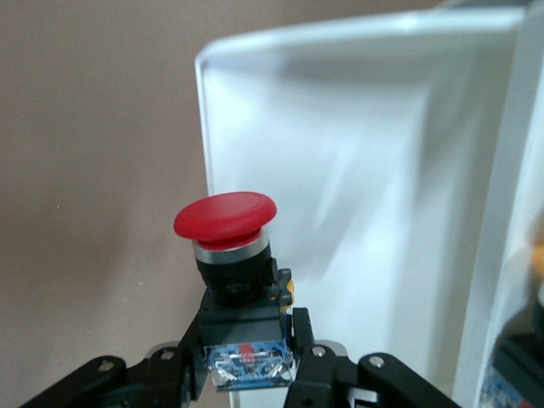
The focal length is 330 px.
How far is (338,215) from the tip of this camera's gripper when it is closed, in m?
0.092

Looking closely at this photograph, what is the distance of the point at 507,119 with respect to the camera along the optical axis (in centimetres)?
15.2

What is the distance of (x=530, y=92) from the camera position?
13.9 cm

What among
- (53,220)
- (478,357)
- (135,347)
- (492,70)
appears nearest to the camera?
(492,70)

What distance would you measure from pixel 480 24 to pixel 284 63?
99 millimetres

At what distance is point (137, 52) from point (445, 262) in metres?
0.290

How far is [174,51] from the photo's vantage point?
0.915 feet

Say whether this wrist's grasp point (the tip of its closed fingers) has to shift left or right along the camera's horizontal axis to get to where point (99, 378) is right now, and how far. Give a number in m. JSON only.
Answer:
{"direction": "left", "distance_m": 0.043}

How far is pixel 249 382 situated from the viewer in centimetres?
13.6

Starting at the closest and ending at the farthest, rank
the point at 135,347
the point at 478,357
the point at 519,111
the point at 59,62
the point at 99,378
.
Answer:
the point at 99,378
the point at 519,111
the point at 478,357
the point at 59,62
the point at 135,347

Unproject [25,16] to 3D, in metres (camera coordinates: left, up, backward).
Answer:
(0.198, 0.151, -0.261)

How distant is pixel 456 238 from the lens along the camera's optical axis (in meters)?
0.207

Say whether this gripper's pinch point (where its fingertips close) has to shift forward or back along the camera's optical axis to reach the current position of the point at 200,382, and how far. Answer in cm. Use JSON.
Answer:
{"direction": "back", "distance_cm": 3.4}

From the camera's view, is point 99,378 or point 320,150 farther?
point 320,150

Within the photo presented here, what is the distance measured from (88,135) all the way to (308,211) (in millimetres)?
215

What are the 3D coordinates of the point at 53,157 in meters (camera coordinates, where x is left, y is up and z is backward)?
(0.200, 0.043, -0.296)

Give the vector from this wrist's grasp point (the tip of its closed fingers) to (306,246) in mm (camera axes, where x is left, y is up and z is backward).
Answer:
(-33, 32, -63)

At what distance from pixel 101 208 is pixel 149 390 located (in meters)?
0.265

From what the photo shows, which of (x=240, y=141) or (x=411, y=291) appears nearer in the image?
(x=240, y=141)

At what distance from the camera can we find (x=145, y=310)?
0.353 meters

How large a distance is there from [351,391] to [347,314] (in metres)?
0.141

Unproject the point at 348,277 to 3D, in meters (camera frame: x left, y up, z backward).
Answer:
(-0.053, -0.051, -0.232)

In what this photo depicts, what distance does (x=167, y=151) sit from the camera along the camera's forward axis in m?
0.305

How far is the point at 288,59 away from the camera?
190 millimetres

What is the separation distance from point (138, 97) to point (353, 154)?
19.9 cm

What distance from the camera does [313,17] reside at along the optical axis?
11.05 inches

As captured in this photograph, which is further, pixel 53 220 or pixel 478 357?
pixel 53 220
